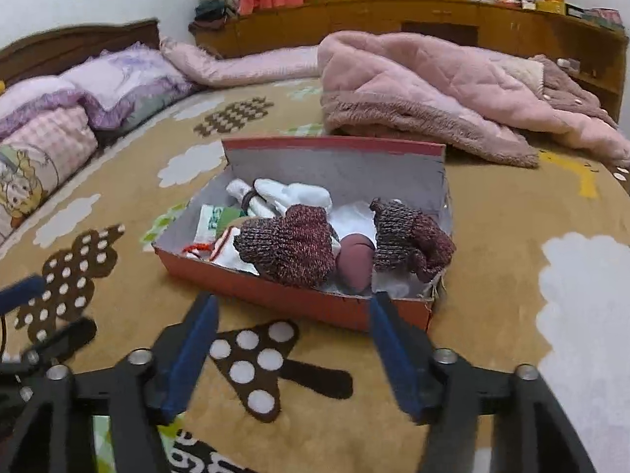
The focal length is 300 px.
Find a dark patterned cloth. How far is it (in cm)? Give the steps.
Position in the image: (410, 240)
Edges: (402, 267), (417, 210)
Span in the image = √((417 − 402)² + (267 − 210)²) = 59 px
Real span ≈ 4.4 cm
Depth = focal length × real span / span in the image = 300 × 4.4 / 59 = 22.4 cm
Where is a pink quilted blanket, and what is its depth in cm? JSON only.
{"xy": [415, 86], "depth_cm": 39.4}
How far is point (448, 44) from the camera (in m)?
0.435
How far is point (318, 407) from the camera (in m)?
0.185
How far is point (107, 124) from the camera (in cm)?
83.8
